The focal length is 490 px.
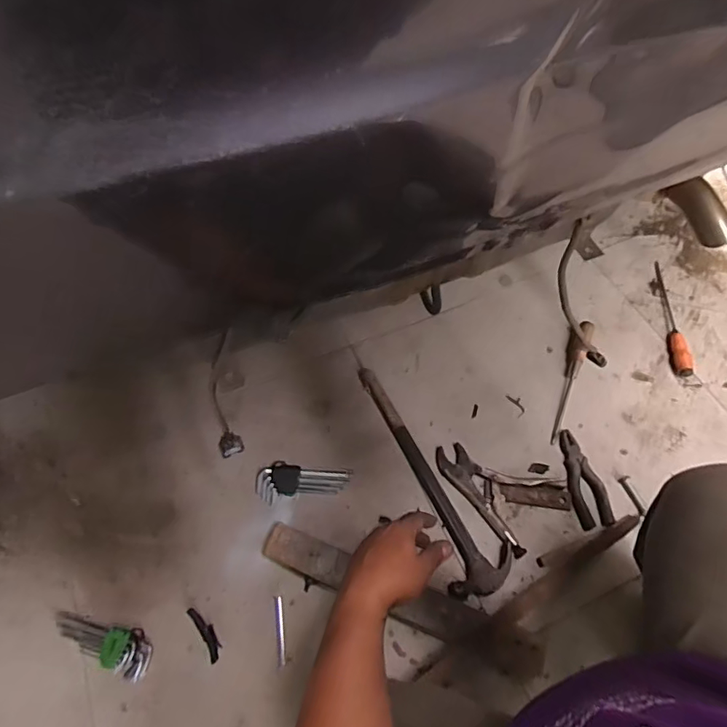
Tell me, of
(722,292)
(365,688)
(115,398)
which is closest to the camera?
(365,688)

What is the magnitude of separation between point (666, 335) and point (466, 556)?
61.5 cm

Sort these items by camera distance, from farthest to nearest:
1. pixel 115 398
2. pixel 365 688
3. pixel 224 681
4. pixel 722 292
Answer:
pixel 722 292 → pixel 115 398 → pixel 224 681 → pixel 365 688

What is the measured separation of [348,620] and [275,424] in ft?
1.678

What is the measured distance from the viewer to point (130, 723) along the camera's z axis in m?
0.700

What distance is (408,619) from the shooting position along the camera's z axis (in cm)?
73.7

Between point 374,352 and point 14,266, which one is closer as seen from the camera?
point 14,266

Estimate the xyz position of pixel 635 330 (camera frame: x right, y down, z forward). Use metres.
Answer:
(0.561, -0.068, 1.019)

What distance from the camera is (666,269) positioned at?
1.093 metres

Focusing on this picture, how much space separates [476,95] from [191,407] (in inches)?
30.59

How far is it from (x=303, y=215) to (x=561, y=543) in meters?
0.671

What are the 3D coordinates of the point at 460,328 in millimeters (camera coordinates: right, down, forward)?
(203, -72, 1032)

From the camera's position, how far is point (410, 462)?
88.1 cm

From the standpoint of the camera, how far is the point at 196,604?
2.546 ft

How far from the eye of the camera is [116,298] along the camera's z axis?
0.948m

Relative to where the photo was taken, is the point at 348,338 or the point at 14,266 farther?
the point at 348,338

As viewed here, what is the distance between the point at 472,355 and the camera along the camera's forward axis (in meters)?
1.000

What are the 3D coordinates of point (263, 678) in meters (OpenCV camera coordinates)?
(-0.149, 0.469, 0.734)

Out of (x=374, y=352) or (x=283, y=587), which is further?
(x=374, y=352)

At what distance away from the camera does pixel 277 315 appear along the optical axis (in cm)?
52.6

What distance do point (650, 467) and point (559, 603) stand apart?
12.04 inches

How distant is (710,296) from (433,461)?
71.2 centimetres

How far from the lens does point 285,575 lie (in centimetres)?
79.9
